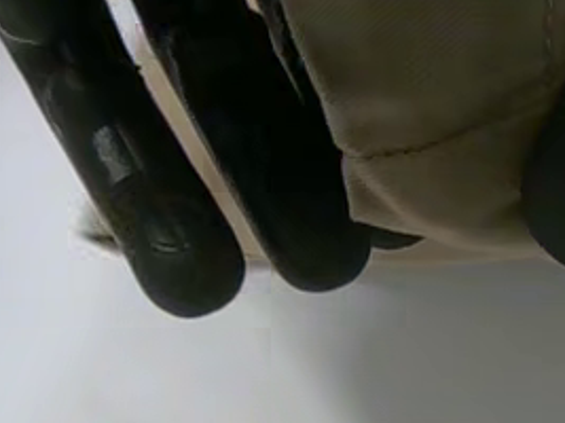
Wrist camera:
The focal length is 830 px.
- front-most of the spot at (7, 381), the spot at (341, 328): the spot at (341, 328)
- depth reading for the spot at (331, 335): 21.8 centimeters
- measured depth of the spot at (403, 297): 21.2 centimeters
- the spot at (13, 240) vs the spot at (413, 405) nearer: the spot at (413, 405)
